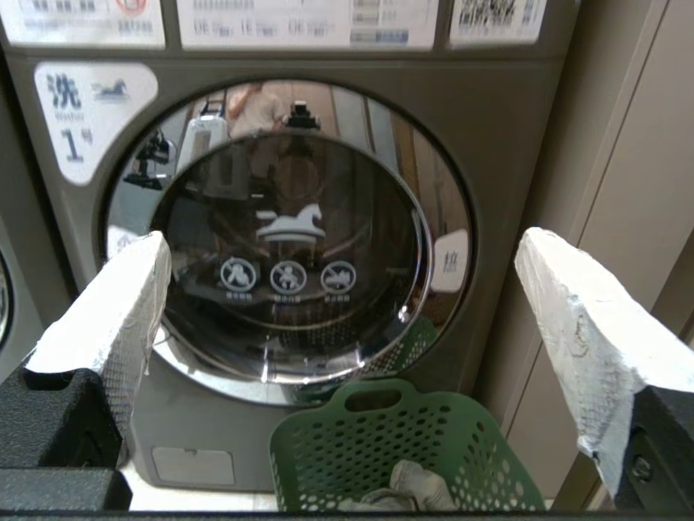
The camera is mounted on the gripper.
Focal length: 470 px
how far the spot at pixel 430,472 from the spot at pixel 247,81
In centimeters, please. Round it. roughly 75 centimeters
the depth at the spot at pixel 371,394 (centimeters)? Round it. roughly 82 centimeters
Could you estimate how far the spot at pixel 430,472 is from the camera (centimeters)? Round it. roughly 90 centimeters
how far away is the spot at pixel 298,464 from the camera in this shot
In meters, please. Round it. roughly 0.85 meters
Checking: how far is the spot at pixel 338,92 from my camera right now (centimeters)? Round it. roughly 56 centimeters
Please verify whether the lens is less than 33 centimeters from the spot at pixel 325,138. no
